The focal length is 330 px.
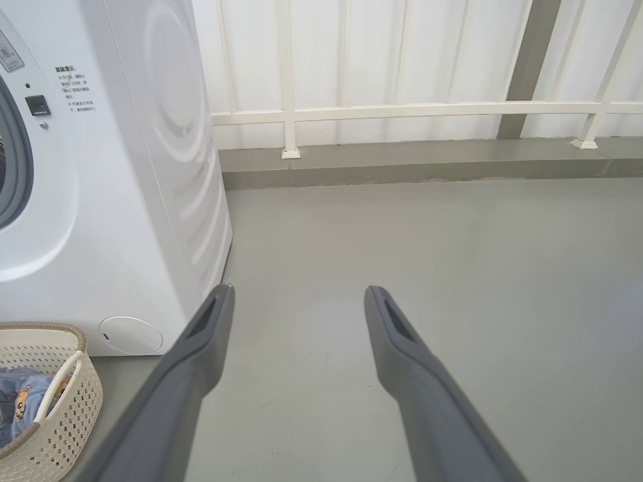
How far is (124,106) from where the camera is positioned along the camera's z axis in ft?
1.17

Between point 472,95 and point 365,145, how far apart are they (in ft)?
1.33

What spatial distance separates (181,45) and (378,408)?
26.45 inches

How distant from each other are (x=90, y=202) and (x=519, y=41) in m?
1.30

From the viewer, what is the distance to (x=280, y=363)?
58.8 centimetres

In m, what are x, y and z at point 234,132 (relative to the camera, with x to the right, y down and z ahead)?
(-0.339, -0.423, 1.262)

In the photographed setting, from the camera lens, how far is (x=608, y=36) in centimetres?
104.0

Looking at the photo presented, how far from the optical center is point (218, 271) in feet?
2.48

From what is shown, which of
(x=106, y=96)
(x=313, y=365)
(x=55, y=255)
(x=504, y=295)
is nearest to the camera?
(x=106, y=96)

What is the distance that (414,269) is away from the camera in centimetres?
80.6

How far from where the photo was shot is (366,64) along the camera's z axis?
1133mm

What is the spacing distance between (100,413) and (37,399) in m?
0.13

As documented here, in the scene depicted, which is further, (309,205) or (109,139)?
(309,205)

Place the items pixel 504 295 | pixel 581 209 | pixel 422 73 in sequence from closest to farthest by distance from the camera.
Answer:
pixel 504 295 < pixel 581 209 < pixel 422 73

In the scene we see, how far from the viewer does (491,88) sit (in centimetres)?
118.7

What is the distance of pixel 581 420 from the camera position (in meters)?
0.51

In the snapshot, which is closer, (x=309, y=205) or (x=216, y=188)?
(x=216, y=188)

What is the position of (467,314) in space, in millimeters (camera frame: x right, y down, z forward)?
(287, 147, 686)

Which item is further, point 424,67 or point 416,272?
point 424,67

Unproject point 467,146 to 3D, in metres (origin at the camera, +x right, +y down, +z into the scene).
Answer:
(0.547, -0.359, 1.301)

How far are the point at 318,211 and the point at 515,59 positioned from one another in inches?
32.46

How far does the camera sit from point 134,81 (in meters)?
0.38

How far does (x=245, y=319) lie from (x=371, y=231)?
0.44 metres
